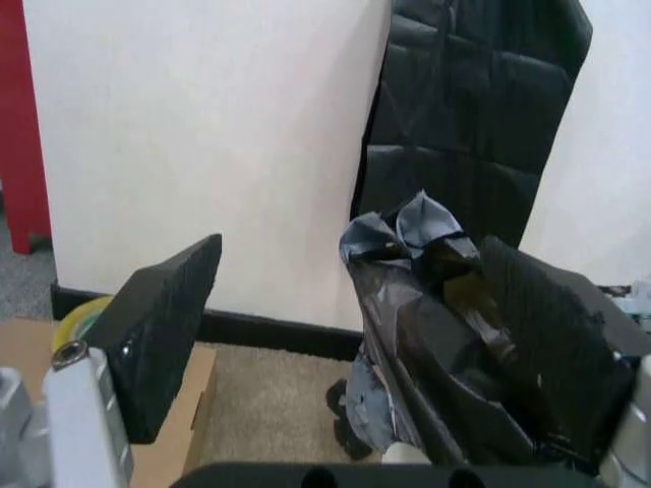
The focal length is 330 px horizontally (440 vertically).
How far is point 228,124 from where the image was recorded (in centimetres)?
48.2

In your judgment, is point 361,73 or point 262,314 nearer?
point 361,73

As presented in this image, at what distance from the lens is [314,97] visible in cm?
47.8

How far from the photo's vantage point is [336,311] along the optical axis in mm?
609

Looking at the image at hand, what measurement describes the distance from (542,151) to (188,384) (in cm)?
57.4

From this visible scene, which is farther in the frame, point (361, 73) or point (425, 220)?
point (361, 73)

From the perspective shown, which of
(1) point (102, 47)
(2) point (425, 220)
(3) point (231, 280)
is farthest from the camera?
(3) point (231, 280)

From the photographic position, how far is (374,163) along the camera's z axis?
0.456 meters

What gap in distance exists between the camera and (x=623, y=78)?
0.502 m

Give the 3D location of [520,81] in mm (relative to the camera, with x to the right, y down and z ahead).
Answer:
(275, -172, 460)

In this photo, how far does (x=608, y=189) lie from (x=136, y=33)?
0.762 metres

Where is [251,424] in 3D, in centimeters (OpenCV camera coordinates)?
(-10.9, 20.2, 49.5)

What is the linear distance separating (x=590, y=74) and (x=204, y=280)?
2.039 feet

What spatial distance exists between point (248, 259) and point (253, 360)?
0.461 ft

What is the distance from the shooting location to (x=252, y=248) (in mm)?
552

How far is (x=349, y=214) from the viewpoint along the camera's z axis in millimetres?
543

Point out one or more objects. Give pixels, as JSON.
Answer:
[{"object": "garbage bag", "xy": [437, 306]}]

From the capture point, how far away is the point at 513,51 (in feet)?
1.458
